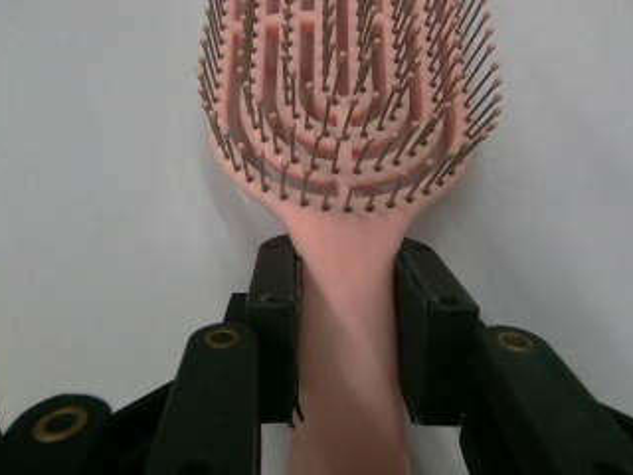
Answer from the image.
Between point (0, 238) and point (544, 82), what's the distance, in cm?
16.0 centimeters
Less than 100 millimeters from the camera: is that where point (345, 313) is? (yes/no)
yes
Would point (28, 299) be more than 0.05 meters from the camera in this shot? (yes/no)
yes
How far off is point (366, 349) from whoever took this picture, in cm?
7.8 centimeters
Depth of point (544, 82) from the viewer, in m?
0.125 meters
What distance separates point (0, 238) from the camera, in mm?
116 millimeters
